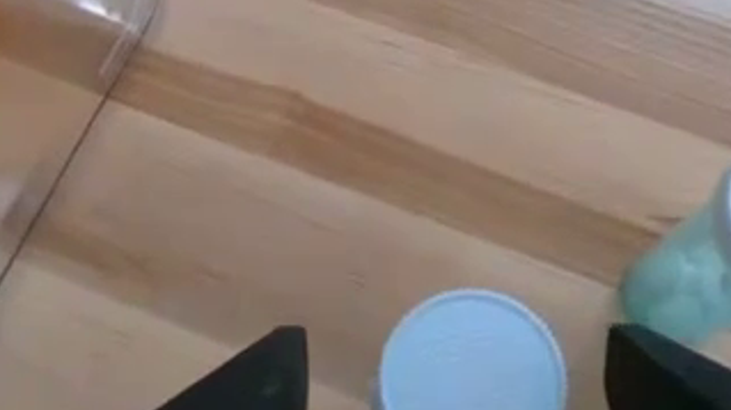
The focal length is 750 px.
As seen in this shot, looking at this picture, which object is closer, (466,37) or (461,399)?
(461,399)

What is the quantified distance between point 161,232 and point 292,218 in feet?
0.10

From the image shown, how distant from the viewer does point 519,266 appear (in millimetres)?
174

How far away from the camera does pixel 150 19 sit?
7.56 inches

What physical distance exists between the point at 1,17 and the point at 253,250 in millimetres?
89

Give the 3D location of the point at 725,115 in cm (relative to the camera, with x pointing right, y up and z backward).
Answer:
(9.2, 2.3, -18.7)

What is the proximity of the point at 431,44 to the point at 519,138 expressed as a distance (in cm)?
3.3

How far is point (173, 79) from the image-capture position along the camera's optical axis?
0.615 feet

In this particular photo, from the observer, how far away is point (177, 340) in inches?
6.57

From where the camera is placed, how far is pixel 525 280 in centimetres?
17.3

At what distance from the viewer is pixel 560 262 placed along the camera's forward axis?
0.17 meters

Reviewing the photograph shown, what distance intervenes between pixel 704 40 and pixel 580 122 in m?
0.04

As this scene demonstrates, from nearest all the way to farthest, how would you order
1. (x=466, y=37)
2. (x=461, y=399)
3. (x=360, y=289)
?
(x=461, y=399) → (x=360, y=289) → (x=466, y=37)

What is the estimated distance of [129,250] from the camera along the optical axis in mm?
173

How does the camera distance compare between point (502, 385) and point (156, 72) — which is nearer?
point (502, 385)

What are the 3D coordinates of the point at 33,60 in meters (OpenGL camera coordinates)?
(-0.082, 0.036, -0.188)

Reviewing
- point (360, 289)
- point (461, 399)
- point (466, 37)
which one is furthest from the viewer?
point (466, 37)

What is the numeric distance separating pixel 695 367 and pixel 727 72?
13.0 centimetres

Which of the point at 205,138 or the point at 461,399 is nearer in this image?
the point at 461,399

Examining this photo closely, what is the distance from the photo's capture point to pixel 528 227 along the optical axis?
17.7cm

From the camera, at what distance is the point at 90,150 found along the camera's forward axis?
0.593 feet

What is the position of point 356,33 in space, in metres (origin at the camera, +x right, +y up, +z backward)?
(-0.002, 0.044, -0.192)

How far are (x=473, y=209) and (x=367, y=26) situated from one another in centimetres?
5.5
